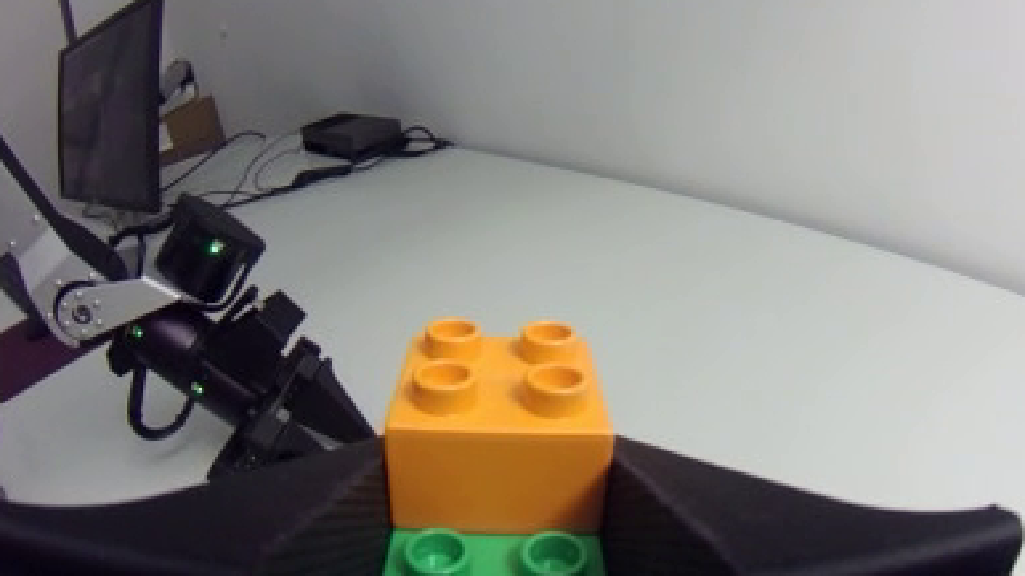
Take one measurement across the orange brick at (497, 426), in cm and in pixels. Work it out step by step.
Physical size ~ 3.4 cm
Edges: (386, 426), (609, 426)
Size in the image = 609 - 386 = 223 px
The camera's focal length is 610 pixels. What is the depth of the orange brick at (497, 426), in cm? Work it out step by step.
Distance = focal length * physical size / size in the image = 610 * 3.4 / 223 = 9.3 cm
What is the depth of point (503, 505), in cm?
9.1
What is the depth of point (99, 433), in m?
0.487
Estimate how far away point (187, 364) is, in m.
0.356
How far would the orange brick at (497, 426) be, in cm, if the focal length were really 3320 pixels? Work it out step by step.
Distance = focal length * physical size / size in the image = 3320 * 3.4 / 223 = 50.6 cm
